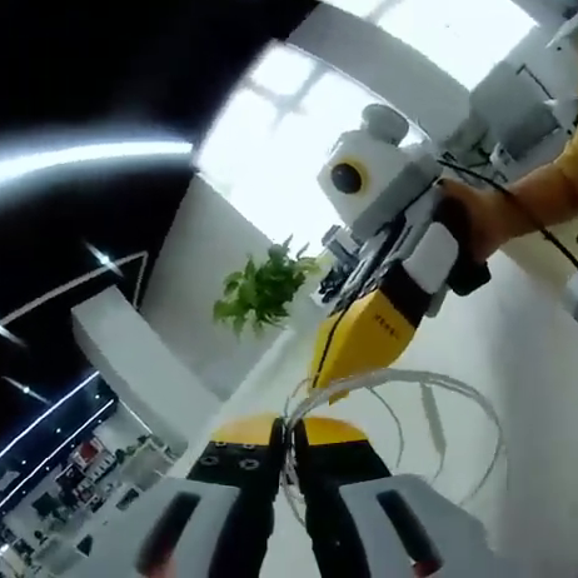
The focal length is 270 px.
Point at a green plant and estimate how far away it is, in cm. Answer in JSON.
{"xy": [259, 290], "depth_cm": 87.3}
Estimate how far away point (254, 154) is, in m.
2.234
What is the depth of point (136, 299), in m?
3.480
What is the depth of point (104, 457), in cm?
325.4
